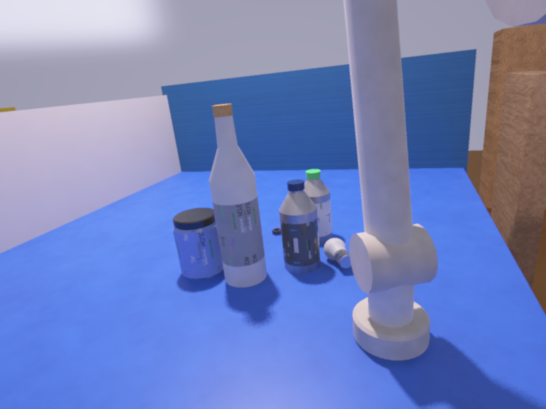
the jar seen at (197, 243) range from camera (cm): 61
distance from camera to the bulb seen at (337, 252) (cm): 62
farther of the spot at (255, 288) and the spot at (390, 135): spot at (255, 288)
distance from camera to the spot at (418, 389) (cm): 38
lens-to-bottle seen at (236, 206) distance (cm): 56
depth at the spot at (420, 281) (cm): 40
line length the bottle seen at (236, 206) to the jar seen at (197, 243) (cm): 11
